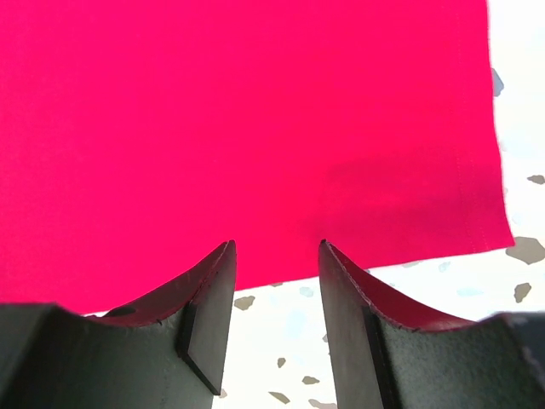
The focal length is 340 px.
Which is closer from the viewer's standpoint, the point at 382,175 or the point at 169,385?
the point at 169,385

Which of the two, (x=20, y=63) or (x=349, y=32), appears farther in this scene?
(x=20, y=63)

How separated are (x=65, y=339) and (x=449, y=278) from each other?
0.22 meters

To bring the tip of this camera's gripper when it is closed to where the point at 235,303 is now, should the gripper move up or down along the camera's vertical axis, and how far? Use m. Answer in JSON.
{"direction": "down", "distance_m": 0.054}

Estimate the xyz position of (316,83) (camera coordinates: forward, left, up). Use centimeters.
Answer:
(20.6, -2.3, 7.8)

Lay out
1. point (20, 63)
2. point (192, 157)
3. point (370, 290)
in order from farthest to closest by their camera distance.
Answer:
point (20, 63) → point (192, 157) → point (370, 290)

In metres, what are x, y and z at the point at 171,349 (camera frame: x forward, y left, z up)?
(0.063, 0.020, -0.026)

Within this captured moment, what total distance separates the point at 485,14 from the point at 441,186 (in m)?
0.09

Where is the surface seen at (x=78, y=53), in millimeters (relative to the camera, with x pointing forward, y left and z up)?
(250, 151, 118)

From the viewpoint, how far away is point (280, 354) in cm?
25.2

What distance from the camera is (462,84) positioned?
0.604 feet

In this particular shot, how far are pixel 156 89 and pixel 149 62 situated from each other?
0.063 ft

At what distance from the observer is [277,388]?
25.9 centimetres

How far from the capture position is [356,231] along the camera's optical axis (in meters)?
0.22

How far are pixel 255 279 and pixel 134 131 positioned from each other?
5.56 inches

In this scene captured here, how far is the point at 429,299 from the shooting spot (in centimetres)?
21.3

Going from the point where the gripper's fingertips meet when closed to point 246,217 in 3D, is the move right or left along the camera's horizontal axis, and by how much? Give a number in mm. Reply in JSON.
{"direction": "left", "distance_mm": 22}

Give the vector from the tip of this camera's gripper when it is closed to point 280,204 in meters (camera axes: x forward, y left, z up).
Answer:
(0.078, -0.002, 0.022)

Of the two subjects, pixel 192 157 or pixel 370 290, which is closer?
pixel 370 290

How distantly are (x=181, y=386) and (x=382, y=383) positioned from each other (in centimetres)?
4.1

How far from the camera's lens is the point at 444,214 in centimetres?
19.9

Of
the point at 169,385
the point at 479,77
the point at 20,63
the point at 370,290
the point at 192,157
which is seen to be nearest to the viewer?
the point at 169,385

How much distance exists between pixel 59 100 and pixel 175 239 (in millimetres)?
145

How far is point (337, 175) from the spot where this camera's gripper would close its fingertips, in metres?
0.08

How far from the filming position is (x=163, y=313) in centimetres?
7.3

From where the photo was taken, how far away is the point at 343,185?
0.21 metres

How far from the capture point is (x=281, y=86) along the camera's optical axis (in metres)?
0.21
